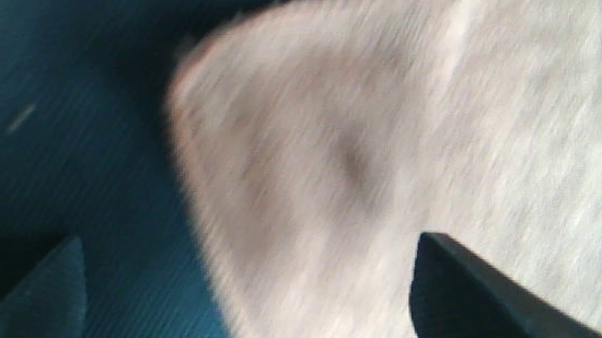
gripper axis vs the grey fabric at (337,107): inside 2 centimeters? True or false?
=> false
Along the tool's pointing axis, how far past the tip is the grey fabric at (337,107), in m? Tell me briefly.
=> To be level with the grey fabric at (337,107), the gripper must still advance 0.022 meters.
